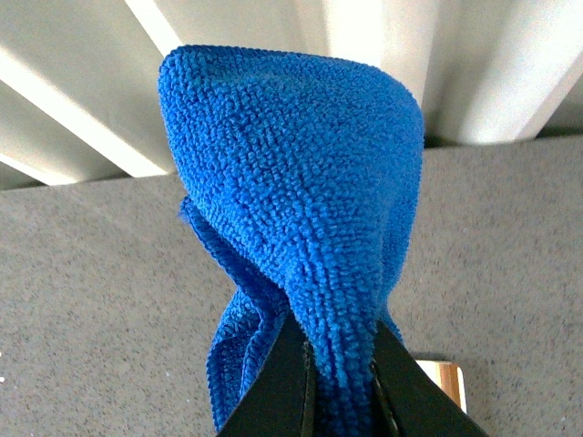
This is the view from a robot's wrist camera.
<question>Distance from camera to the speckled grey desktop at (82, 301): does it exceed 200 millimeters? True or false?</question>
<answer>true</answer>
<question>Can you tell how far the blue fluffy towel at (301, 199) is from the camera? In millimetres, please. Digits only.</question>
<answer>78</answer>
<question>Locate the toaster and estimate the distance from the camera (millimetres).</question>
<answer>not in the image</answer>
